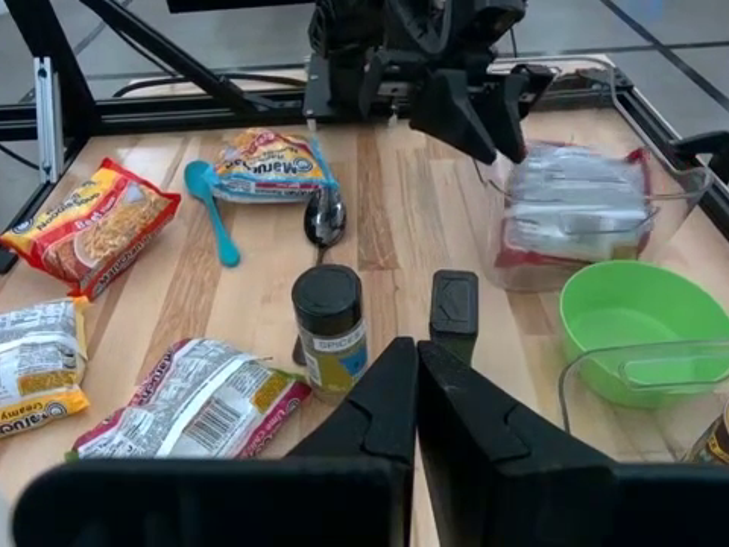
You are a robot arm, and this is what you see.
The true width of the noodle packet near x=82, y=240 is 127 millimetres.
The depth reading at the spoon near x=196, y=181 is 550 millimetres.
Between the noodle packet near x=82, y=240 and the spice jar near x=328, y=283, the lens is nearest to the spice jar.
